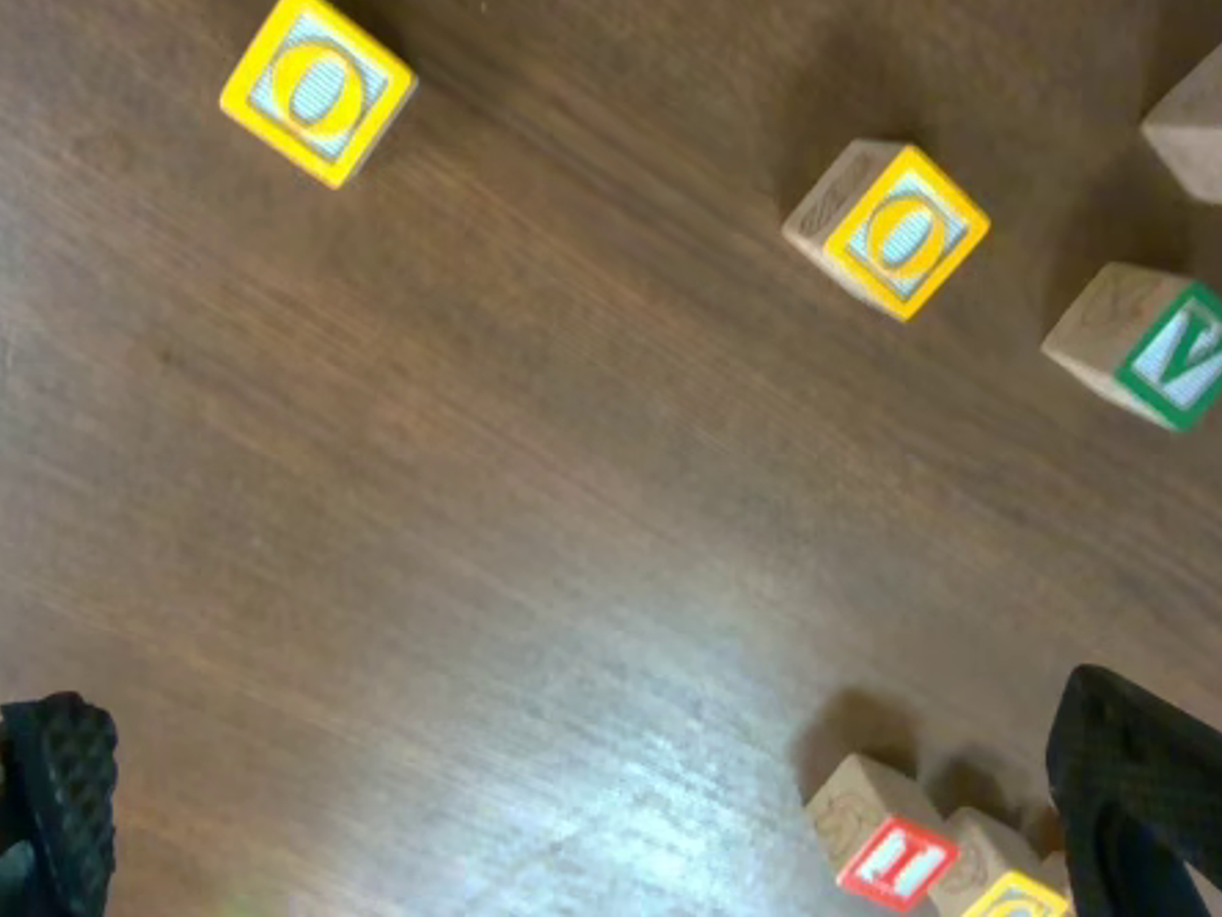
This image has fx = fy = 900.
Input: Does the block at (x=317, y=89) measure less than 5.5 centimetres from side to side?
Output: Yes
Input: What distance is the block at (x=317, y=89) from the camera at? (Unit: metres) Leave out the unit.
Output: 0.191
